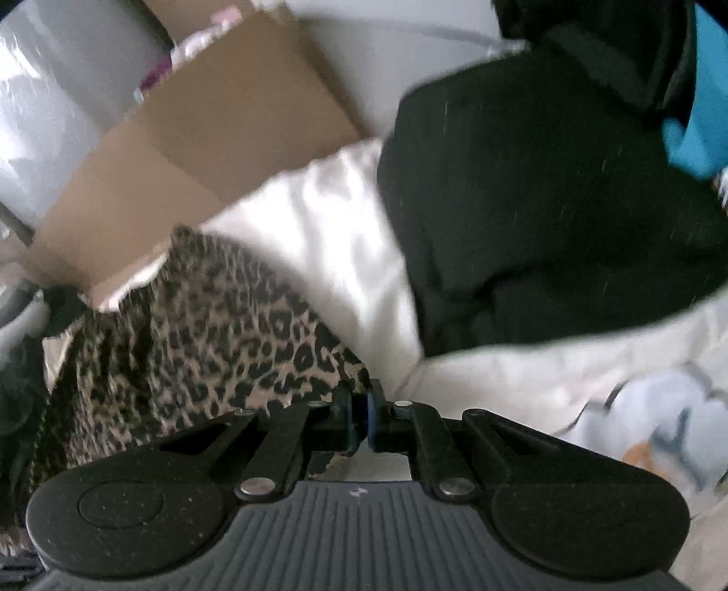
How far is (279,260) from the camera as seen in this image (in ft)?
1.019

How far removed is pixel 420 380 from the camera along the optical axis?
0.648 feet

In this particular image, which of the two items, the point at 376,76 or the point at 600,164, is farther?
the point at 376,76

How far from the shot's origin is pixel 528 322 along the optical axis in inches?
6.83

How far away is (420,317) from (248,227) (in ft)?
0.820

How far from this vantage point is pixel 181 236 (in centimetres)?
40.4

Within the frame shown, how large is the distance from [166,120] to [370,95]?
259mm

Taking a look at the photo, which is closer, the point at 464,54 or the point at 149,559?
the point at 149,559

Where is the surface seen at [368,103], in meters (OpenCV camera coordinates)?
(0.014, -0.249, 0.354)

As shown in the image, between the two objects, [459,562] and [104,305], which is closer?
[459,562]

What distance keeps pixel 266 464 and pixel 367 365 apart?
0.488ft

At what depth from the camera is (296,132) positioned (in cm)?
36.4

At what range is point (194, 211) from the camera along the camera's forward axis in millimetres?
479

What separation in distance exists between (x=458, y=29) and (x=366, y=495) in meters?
0.417

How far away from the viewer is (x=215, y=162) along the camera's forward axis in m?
0.399

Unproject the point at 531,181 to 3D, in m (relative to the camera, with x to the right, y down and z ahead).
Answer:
(0.109, -0.080, 0.182)

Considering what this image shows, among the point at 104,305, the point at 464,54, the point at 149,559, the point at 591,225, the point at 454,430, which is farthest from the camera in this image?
the point at 104,305

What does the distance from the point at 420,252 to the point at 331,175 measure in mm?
172

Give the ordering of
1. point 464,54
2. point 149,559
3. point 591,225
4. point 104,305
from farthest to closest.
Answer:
point 104,305 → point 464,54 → point 591,225 → point 149,559

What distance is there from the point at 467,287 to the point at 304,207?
203mm

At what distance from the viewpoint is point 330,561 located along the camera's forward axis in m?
0.039

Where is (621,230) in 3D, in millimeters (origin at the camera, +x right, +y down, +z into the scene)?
(159, -48, 154)

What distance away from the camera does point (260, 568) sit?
0.119 ft
